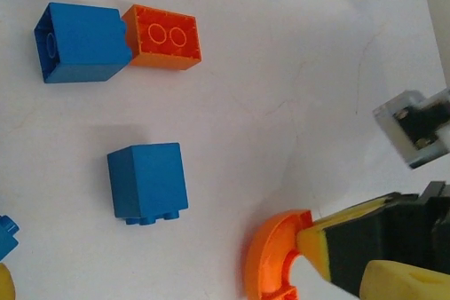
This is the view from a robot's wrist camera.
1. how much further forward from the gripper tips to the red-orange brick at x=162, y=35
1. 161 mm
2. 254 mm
1
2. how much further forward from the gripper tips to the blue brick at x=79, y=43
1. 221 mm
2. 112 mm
2
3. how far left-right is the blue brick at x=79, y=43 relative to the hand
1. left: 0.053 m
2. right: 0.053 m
1
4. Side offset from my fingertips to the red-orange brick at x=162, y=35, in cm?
Left: 1.4 cm.
